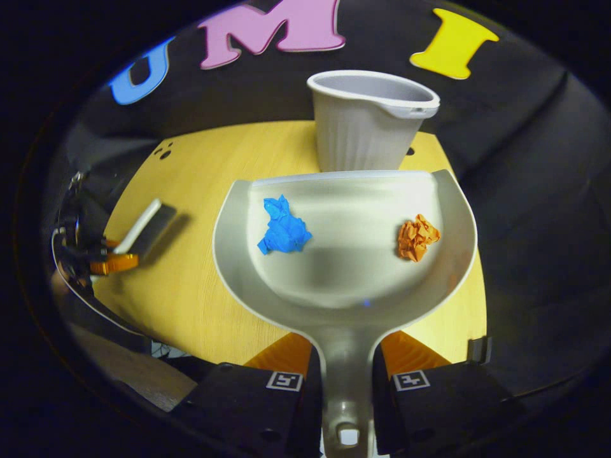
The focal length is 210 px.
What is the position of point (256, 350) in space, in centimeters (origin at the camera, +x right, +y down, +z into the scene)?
(-7.2, 17.2, 21.2)

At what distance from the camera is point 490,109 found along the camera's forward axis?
269 millimetres

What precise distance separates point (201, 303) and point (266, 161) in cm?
30.1

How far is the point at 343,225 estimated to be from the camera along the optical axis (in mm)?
176

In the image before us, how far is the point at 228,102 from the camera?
44.6 centimetres

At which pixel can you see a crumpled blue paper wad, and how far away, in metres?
(284,226), 0.183 metres

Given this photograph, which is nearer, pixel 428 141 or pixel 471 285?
pixel 471 285

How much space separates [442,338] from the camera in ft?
0.606

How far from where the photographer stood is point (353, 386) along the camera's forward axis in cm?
7.0

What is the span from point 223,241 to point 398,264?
0.144 metres

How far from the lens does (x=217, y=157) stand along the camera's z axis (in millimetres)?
398

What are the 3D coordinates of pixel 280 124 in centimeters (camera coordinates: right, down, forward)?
(-7.2, -28.5, 43.4)

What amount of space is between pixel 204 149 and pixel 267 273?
0.425 m

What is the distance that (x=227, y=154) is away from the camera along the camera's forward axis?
0.398 metres

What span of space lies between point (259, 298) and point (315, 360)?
6.9 cm

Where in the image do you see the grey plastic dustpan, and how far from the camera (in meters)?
(344, 305), 0.146 meters

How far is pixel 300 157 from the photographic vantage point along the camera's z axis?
0.367 m

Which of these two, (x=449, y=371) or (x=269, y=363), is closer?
(x=449, y=371)

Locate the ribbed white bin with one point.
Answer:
[367, 121]

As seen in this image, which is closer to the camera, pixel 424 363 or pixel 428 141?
pixel 424 363
